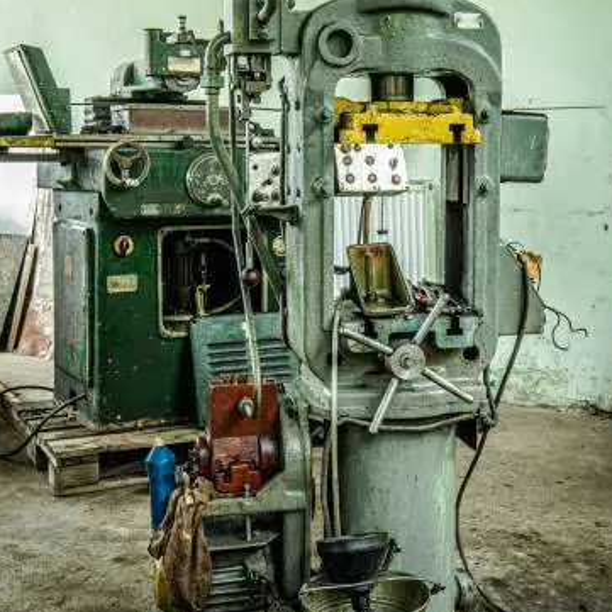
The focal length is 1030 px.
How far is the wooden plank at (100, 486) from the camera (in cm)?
358.4
